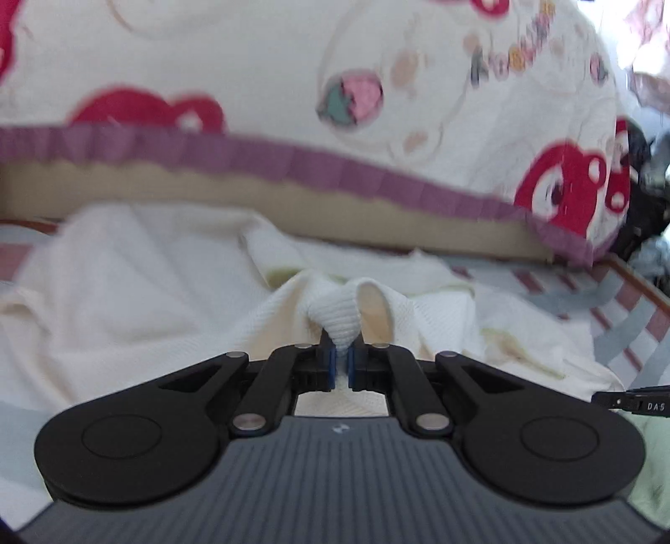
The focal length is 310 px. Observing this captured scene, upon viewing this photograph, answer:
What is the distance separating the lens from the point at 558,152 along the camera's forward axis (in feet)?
1.410

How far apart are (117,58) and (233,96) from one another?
0.136 metres

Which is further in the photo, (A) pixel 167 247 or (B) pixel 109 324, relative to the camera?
(A) pixel 167 247

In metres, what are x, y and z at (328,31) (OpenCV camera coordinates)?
(-0.009, -0.233, 0.254)

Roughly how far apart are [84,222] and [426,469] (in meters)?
0.394

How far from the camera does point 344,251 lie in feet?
1.343

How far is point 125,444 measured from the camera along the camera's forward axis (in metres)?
0.045

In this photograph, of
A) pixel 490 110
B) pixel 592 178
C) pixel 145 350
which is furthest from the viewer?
pixel 592 178

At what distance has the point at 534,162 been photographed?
0.434m

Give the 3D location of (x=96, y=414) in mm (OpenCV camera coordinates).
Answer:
(-57, 36, 50)

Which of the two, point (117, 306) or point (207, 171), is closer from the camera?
point (117, 306)

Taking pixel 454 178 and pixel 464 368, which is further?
pixel 454 178

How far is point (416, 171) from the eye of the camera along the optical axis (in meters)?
0.384

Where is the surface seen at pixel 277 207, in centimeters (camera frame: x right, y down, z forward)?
(-7.1, -6.4, 36.2)

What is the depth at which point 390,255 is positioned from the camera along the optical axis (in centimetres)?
45.3

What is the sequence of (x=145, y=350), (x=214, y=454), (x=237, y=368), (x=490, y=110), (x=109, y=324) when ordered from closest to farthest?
(x=214, y=454), (x=237, y=368), (x=145, y=350), (x=109, y=324), (x=490, y=110)

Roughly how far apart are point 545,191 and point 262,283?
0.492 metres

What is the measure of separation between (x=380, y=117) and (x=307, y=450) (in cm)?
34.6

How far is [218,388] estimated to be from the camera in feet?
0.235

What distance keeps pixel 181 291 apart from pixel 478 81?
16.74 inches

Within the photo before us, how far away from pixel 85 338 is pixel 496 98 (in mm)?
535

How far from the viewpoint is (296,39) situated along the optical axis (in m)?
0.252

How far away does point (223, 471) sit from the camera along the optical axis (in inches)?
1.76
